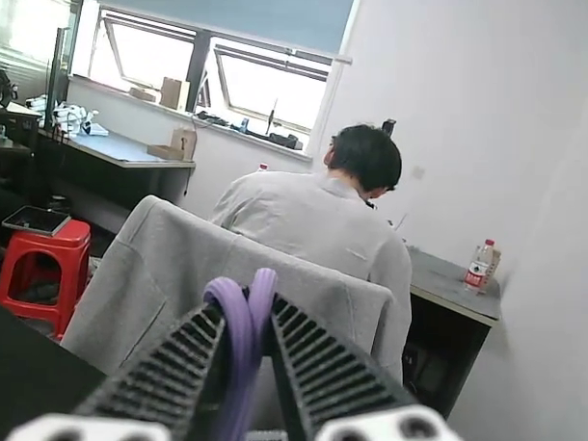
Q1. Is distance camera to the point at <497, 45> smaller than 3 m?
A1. yes

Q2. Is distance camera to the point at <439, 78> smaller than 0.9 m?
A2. no

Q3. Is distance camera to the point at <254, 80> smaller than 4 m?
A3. yes

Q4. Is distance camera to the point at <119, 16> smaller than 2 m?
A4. no

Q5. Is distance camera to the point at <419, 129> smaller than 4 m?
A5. yes

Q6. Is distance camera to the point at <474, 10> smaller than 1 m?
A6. no

